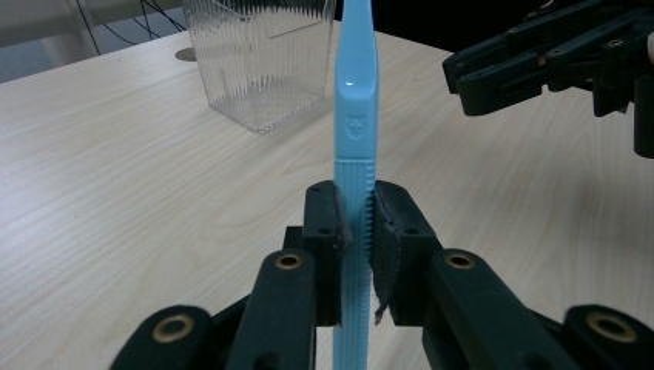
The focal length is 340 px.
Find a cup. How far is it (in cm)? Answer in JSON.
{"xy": [259, 39], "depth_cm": 25.6}
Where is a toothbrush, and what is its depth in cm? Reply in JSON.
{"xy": [357, 70], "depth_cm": 7.8}
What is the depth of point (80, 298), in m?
0.188
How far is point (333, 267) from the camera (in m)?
0.073
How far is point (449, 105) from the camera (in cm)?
37.9
